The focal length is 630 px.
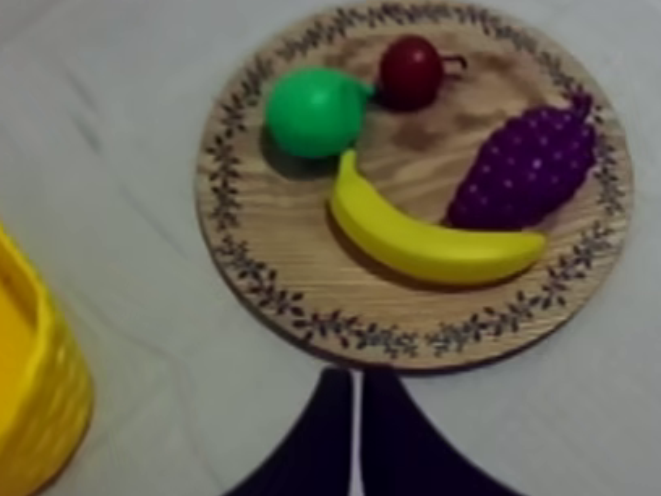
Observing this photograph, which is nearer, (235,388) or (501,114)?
(235,388)

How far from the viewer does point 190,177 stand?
1.553ft

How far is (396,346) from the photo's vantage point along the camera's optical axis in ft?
1.297

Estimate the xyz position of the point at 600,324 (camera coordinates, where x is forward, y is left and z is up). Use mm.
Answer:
(397, -183, -52)

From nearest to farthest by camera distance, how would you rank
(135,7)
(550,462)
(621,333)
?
1. (550,462)
2. (621,333)
3. (135,7)

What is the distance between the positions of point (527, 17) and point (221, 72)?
27.5 centimetres

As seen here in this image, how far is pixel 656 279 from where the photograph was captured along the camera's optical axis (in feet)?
1.330

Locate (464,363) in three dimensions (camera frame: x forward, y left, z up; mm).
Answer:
(385, -84, -73)

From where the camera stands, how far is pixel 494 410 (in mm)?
381

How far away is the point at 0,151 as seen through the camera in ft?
1.656

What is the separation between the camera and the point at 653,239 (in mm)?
418

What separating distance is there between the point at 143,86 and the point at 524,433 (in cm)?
41.1

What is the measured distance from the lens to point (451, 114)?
1.564 ft

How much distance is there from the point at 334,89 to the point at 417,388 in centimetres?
20.8

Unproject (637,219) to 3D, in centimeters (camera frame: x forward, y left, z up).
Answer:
(42.6, -22.8, 2.2)

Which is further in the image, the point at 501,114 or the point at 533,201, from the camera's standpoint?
the point at 501,114

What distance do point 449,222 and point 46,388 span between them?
0.286 m

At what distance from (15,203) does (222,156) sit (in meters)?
0.186

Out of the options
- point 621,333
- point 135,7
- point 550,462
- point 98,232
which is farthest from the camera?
point 135,7

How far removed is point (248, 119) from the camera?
0.482 m

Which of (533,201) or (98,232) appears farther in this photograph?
(98,232)

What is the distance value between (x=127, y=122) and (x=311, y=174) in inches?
6.70

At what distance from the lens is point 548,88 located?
472mm
